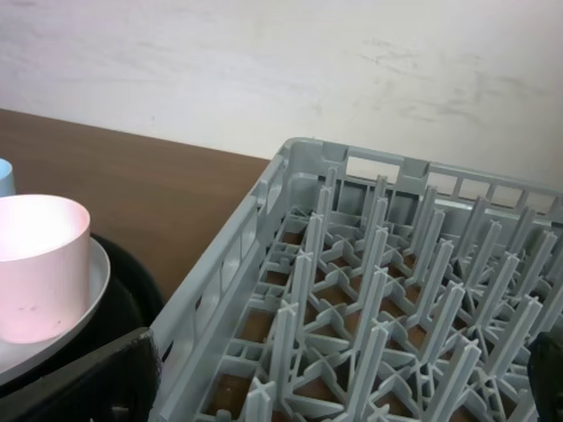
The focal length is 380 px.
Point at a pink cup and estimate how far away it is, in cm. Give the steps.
Location: (28, 229)
Edges: (28, 195), (28, 342)
Apparent size = 342 - 195 = 147 px
Real size ~ 10.4 cm
Depth = focal length * real size / apparent size = 380 * 10.4 / 147 = 26.9 cm
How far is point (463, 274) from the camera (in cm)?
40.9
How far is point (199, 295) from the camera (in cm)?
21.4
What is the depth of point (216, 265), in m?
0.234
